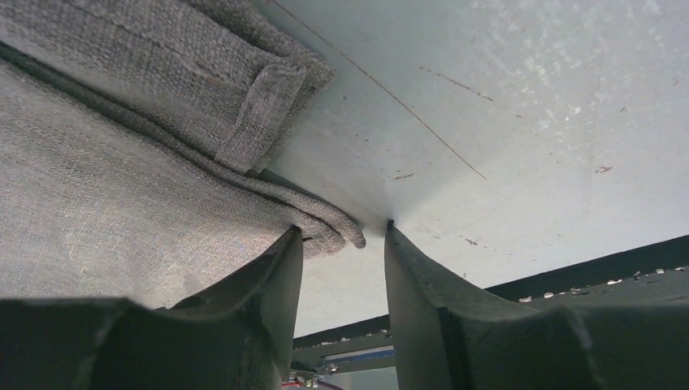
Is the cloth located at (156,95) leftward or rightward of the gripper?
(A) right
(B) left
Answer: (B)
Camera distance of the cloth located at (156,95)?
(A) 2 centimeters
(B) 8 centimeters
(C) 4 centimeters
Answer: (B)
